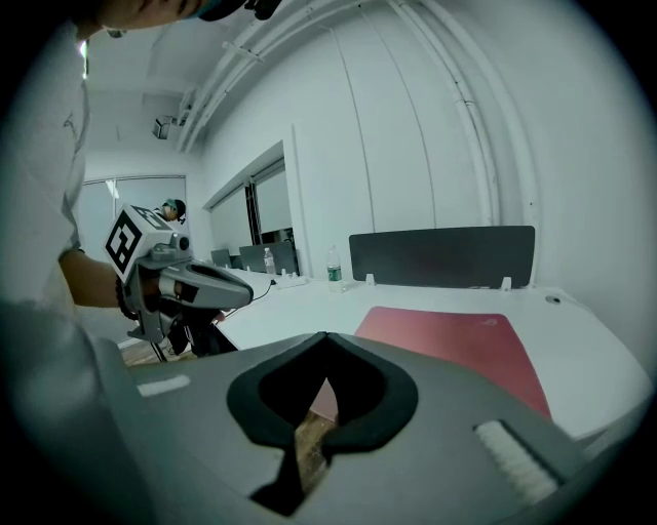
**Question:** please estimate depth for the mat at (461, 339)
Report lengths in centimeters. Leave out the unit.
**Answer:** 29.0

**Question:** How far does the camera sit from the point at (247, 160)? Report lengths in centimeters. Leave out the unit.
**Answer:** 124.4

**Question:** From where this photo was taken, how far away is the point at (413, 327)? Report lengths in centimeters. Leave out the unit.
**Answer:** 38.8

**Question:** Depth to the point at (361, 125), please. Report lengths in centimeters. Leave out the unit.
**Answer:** 68.0

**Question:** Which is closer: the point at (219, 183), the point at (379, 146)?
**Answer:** point at (379, 146)

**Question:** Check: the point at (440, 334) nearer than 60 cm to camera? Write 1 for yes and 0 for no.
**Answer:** 1

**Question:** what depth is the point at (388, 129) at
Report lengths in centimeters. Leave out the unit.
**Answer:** 62.0

